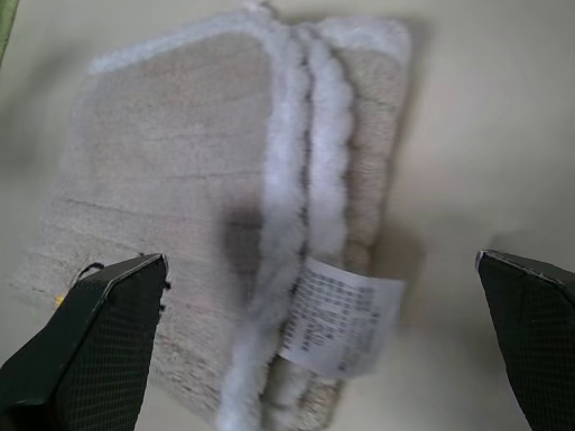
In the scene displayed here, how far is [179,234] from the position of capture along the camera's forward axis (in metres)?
0.162

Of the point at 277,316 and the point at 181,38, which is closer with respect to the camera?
the point at 277,316

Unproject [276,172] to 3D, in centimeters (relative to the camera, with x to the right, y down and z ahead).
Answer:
(-0.3, -1.2, 12.9)

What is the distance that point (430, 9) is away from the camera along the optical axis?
0.418 feet

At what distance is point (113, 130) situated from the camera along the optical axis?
0.216m

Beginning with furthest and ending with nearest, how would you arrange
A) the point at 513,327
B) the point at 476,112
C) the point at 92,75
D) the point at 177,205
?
1. the point at 92,75
2. the point at 177,205
3. the point at 476,112
4. the point at 513,327

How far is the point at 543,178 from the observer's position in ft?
0.336

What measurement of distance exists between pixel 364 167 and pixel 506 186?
1.42 inches

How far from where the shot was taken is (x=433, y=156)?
0.386 ft

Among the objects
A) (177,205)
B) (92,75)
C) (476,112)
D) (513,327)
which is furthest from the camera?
(92,75)

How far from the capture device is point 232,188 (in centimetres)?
14.9

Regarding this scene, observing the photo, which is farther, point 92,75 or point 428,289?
point 92,75

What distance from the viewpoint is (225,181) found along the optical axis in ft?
0.499

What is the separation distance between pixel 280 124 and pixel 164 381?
0.094m

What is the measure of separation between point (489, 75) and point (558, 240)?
0.045m

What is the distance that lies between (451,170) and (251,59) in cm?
8.3

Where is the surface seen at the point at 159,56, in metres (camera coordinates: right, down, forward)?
(-0.057, -0.071, 0.200)

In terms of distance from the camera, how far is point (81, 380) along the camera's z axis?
0.195 ft

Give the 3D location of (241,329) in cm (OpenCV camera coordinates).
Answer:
(-1.3, 3.4, 12.9)

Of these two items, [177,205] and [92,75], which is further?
[92,75]

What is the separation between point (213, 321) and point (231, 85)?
3.34 inches

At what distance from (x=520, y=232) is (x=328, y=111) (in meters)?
0.059

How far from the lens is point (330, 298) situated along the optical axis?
4.24 inches
